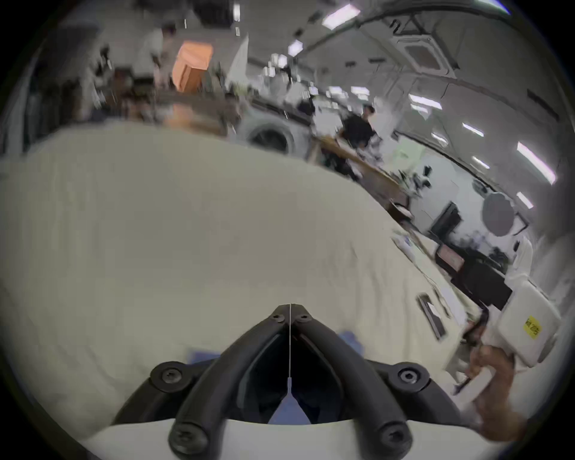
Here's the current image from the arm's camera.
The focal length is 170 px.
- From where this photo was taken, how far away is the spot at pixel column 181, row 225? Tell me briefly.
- Measured from the camera, the spot at pixel column 181, row 225 is 276mm away.
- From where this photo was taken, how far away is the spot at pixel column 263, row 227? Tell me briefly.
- Measured from the camera, the spot at pixel column 263, row 227 is 374mm away.
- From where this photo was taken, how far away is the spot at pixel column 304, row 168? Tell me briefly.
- Measured from the camera, the spot at pixel column 304, row 168 is 908mm away.
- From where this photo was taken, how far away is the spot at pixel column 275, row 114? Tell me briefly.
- Measured from the camera, the spot at pixel column 275, row 114 is 1172mm away.
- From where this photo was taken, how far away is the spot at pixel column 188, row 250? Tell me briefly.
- Measured from the camera, the spot at pixel column 188, row 250 is 248mm away.
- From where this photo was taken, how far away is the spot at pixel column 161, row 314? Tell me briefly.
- Measured from the camera, the spot at pixel column 161, row 314 is 161mm away.
